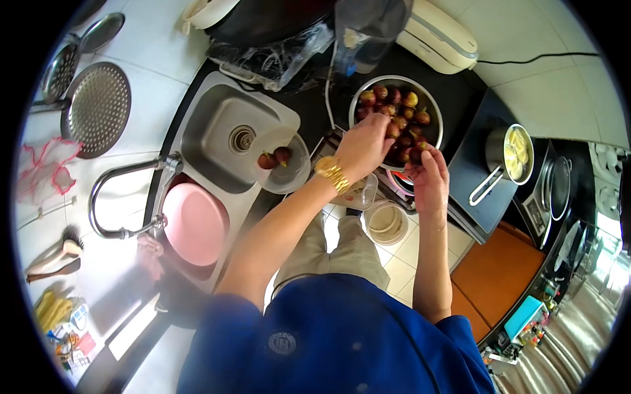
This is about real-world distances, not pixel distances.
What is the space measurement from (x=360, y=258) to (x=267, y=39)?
2.158ft

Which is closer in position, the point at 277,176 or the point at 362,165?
the point at 362,165

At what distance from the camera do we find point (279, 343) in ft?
0.641

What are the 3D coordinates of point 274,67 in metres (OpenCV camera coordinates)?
(-0.130, -0.340, 0.409)

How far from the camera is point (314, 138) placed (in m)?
0.517

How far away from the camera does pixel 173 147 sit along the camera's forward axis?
519 mm

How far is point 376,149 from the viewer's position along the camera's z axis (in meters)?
0.342

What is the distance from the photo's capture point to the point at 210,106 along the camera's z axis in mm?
546

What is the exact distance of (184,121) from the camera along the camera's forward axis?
0.497 meters

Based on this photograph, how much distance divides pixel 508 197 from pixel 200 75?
1124mm

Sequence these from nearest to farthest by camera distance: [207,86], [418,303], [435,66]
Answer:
[418,303]
[435,66]
[207,86]

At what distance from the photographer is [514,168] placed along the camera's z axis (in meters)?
0.392

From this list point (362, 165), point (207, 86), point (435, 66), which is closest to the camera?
point (362, 165)

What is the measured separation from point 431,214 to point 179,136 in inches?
29.28

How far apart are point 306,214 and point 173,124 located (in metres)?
0.571

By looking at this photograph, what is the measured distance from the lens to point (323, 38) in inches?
16.28

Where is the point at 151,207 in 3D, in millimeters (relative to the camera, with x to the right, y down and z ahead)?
(-677, 13, 562)

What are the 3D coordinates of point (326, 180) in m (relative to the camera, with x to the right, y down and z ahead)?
(-0.001, -0.039, 0.339)

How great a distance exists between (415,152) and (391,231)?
112.0 centimetres

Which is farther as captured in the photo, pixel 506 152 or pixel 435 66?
pixel 435 66

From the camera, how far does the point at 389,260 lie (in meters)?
1.514

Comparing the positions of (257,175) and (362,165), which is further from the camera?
(257,175)

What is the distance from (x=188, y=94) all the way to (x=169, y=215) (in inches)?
17.67
